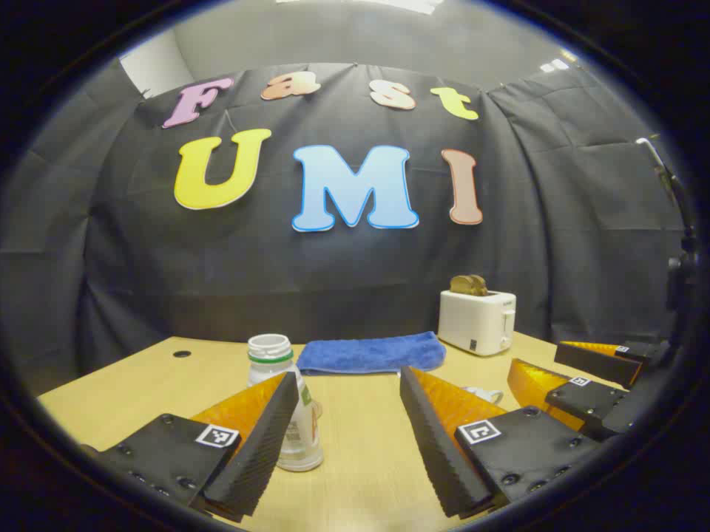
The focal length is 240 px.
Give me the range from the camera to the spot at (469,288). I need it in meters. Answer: 0.614 m
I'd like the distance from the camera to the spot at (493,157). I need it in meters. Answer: 0.729 m
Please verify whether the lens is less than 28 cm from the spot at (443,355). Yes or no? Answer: No
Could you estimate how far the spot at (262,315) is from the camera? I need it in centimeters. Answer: 64.3 cm
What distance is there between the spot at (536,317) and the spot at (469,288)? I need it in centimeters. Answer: 45.7 cm
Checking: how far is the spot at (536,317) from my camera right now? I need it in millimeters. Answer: 728 mm
